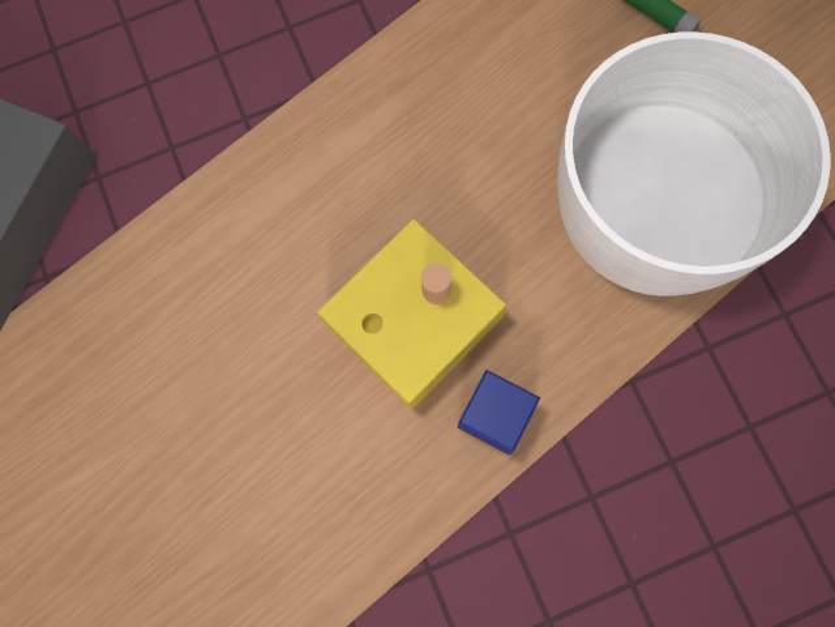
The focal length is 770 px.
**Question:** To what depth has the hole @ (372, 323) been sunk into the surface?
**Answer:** About 0.7cm.

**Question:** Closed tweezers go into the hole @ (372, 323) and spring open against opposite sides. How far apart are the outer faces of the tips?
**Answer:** About 1.0cm.

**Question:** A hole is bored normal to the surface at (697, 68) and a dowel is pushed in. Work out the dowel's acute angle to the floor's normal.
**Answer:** About 87°.

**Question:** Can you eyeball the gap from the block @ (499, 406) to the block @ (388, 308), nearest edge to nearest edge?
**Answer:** About 1.5cm.

